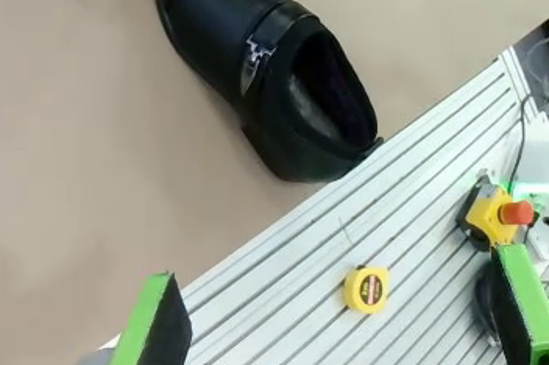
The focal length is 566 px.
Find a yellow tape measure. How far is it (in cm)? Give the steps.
Pixel: (368, 286)
Edges: (365, 267), (365, 314)
Size in the image = 314 - 267 = 47 px
Physical size ~ 6.0 cm
Depth = focal length * physical size / size in the image = 566 * 6.0 / 47 = 72.3 cm
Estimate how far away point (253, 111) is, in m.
0.434
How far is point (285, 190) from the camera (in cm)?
49.9
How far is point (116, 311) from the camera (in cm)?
38.5
